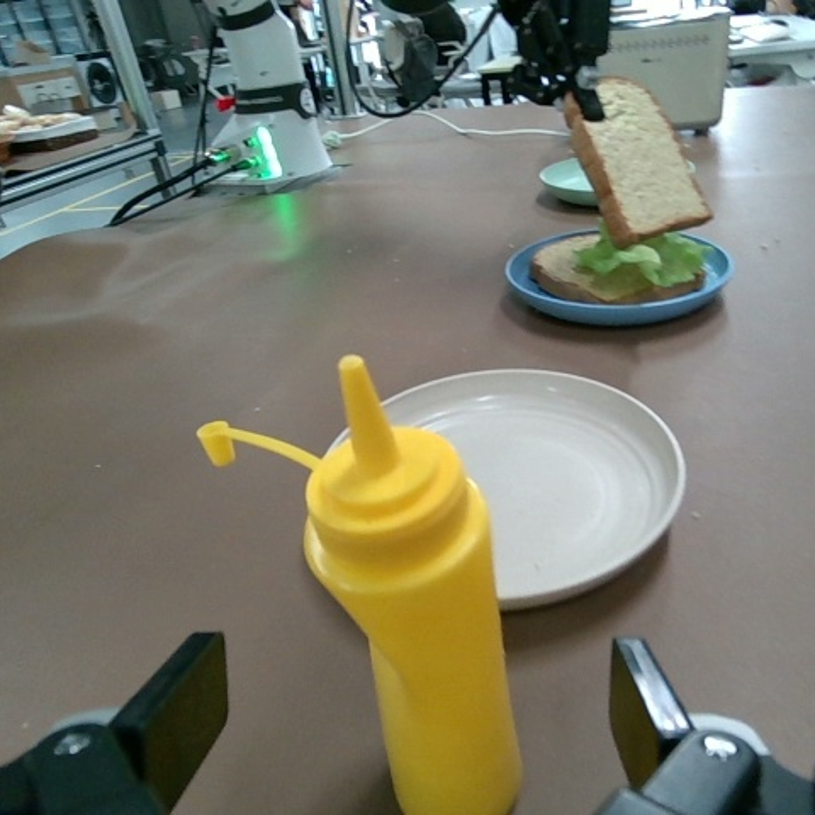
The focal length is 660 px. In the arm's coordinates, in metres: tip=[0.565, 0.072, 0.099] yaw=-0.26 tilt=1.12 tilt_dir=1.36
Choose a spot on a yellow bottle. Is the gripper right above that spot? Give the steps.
Yellow bottle: at (398, 533)
Where the gripper would land: (424, 649)
Error right in the image ≈ 0.000 m
Error up in the image ≈ 0.000 m
Image right, in the arm's axes = (cos(yaw), sin(yaw)) = (cos(-0.26), sin(-0.26)) = (0.966, -0.257)
Image up, in the arm's axes = (-sin(yaw), cos(yaw)) = (0.257, 0.966)
Move = error right × image right + error up × image up = 0.000 × (0.966, -0.257) + 0.000 × (0.257, 0.966) = (0.000, 0.000) m
Goal = tip + move = (0.565, 0.072) + (0.000, 0.000) = (0.565, 0.072) m
Length of the move = √(0.000² + 0.000²) = 0.000 m
Lined up (within 0.02 m)? 0.000 < 0.02, so yes
